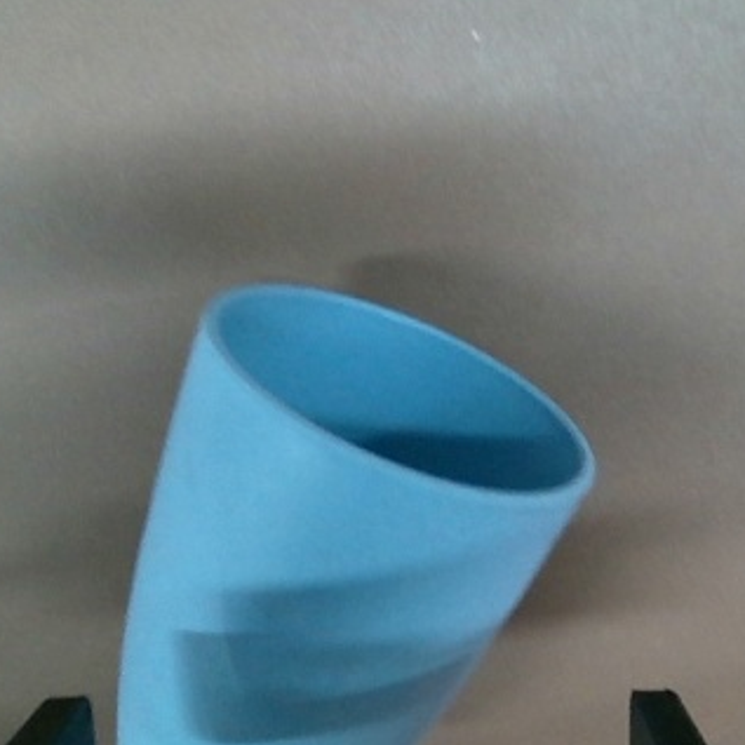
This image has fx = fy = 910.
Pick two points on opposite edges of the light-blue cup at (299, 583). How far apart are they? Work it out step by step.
True size ≈ 6.7 cm
Edges: (152, 492), (462, 683)
Size in pixels = sqrt((462 - 152)^2 + (683 - 492)^2) = 364 px
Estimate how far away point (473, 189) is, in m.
0.196
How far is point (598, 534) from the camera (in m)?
0.218
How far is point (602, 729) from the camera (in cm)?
23.1
